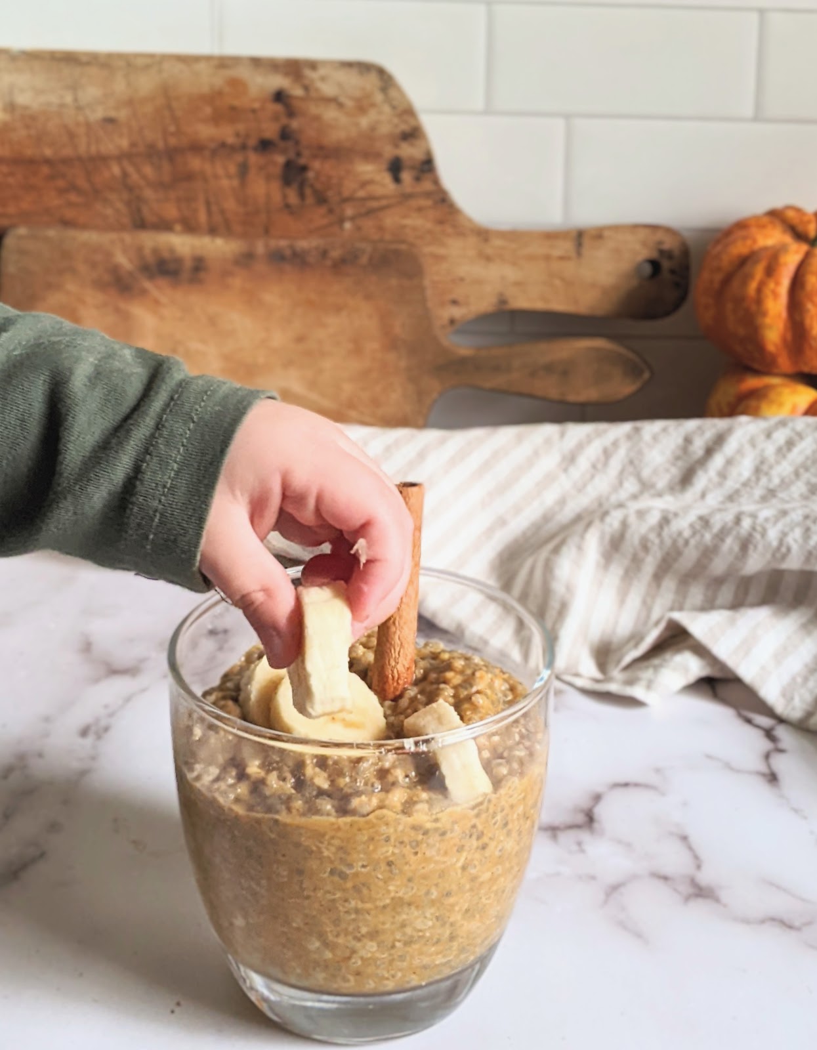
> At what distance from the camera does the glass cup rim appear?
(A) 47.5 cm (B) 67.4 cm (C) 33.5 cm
C
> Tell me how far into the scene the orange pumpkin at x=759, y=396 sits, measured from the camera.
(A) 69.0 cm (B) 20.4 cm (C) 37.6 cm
A
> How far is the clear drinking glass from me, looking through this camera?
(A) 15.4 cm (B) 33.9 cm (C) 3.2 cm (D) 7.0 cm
B
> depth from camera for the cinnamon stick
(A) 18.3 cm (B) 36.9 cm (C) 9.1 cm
B
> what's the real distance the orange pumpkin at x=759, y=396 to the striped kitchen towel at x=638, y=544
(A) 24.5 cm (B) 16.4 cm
B
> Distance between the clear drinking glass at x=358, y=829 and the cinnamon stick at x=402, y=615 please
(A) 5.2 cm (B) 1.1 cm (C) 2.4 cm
A
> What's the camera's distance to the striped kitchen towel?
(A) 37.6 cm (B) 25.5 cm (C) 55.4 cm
C
